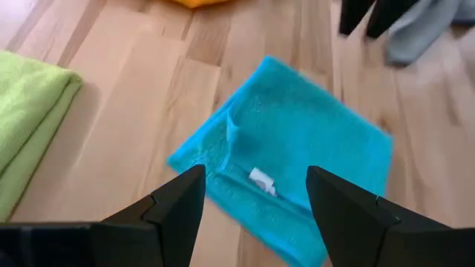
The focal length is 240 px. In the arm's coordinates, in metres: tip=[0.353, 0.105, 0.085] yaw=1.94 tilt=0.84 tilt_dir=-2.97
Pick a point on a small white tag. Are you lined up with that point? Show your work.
Small white tag: pixel (264, 182)
Spot straight below the gripper: (226, 211)
Error right in the picture ~ 0.033 m
Error up in the picture ~ 0.026 m
Picture right, in the arm's axes = (cos(yaw), sin(yaw)) = (cos(1.94), sin(1.94)) = (-0.361, 0.933)
Picture up, in the arm's axes = (-sin(yaw), cos(yaw)) = (-0.933, -0.361)
Move = error right * picture right + error up * picture up = 0.033 * (-0.361, 0.933) + 0.026 * (-0.933, -0.361) = (-0.036, 0.021) m
Goal = tip + move = (0.353, 0.105) + (-0.036, 0.021) = (0.317, 0.126) m
Distance to move = sqrt((-0.036)**2 + 0.021**2) = 0.042 m
Lined up (within 0.02 m)? 0.042 >= 0.02, so no
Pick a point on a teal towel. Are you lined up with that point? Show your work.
Teal towel: pixel (283, 129)
Spot straight below the gripper: (226, 211)
Error right in the picture ~ 0.053 m
Error up in the picture ~ 0.079 m
Picture right, in the arm's axes = (cos(yaw), sin(yaw)) = (cos(1.94), sin(1.94)) = (-0.361, 0.933)
Picture up, in the arm's axes = (-sin(yaw), cos(yaw)) = (-0.933, -0.361)
Move = error right * picture right + error up * picture up = 0.053 * (-0.361, 0.933) + 0.079 * (-0.933, -0.361) = (-0.093, 0.021) m
Goal = tip + move = (0.353, 0.105) + (-0.093, 0.021) = (0.260, 0.126) m
Distance to move = sqrt((-0.093)**2 + 0.021**2) = 0.095 m
Lined up (within 0.02 m)? 0.095 >= 0.02, so no
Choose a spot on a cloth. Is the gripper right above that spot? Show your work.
Cloth: pixel (40, 86)
Spot straight below the gripper: (226, 211)
Error right in the picture ~ -0.150 m
Error up in the picture ~ 0.082 m
Picture right, in the arm's axes = (cos(yaw), sin(yaw)) = (cos(1.94), sin(1.94)) = (-0.361, 0.933)
Picture up, in the arm's axes = (-sin(yaw), cos(yaw)) = (-0.933, -0.361)
Move = error right * picture right + error up * picture up = -0.150 * (-0.361, 0.933) + 0.082 * (-0.933, -0.361) = (-0.022, -0.170) m
Goal = tip + move = (0.353, 0.105) + (-0.022, -0.170) = (0.331, -0.065) m
Distance to move = sqrt((-0.022)**2 + (-0.170)**2) = 0.171 m
Lined up (within 0.02 m)? 0.171 >= 0.02, so no
